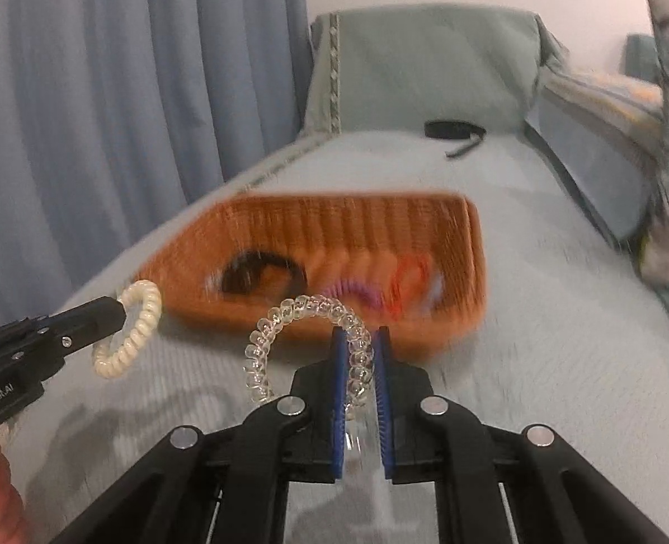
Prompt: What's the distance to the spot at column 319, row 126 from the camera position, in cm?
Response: 112cm

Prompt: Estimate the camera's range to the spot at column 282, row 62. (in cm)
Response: 104cm

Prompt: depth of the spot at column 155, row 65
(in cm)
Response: 62cm

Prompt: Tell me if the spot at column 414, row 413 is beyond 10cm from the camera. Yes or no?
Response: no

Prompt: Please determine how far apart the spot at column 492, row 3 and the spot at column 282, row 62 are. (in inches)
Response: 32in

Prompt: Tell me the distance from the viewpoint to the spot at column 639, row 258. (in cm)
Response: 30cm

